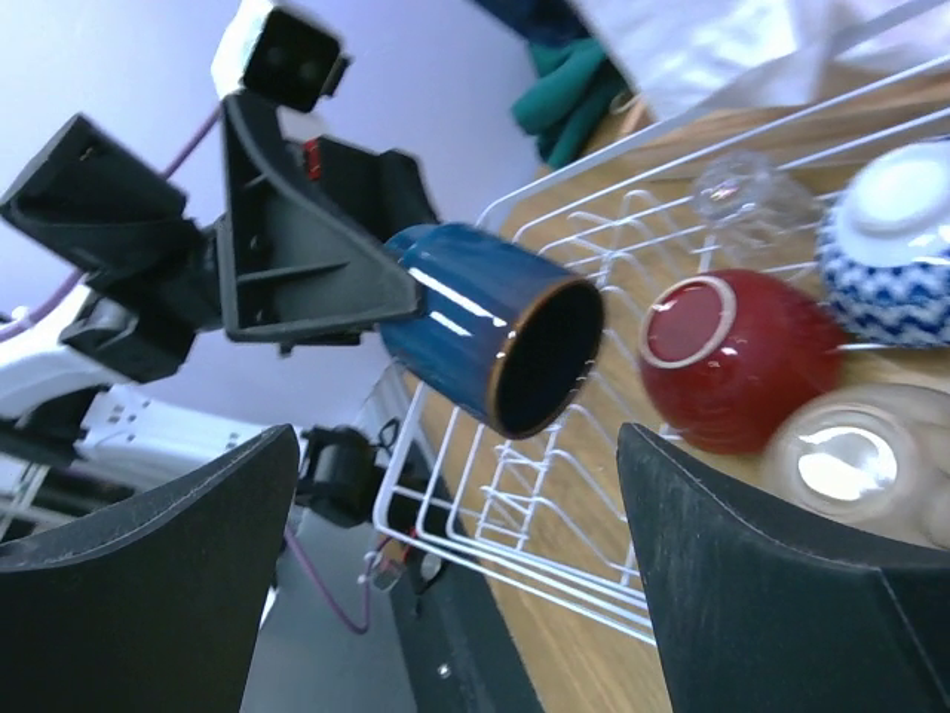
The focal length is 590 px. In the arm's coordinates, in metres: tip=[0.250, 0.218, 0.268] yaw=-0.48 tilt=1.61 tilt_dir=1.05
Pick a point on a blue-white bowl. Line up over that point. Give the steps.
Blue-white bowl: pixel (891, 245)
Going straight down, the gripper lands at: (879, 642)
Offset right in the picture ≈ 0.102 m
Offset up in the picture ≈ 0.139 m
Picture right, in the arm's axes = (cos(yaw), sin(yaw)) = (cos(-0.48), sin(-0.48)) = (0.887, -0.462)
Picture up, in the arm's axes = (-sin(yaw), cos(yaw)) = (0.462, 0.887)
Move = offset right × picture right + offset up × picture up = 0.102 × (0.887, -0.462) + 0.139 × (0.462, 0.887) = (0.155, 0.076) m
Goal = tip + move = (0.250, 0.218) + (0.155, 0.076) = (0.405, 0.294) m
Distance to move = √(0.155² + 0.076²) = 0.173 m
Lined up to begin with (within 0.02 m)? 0.173 ≥ 0.02, so no
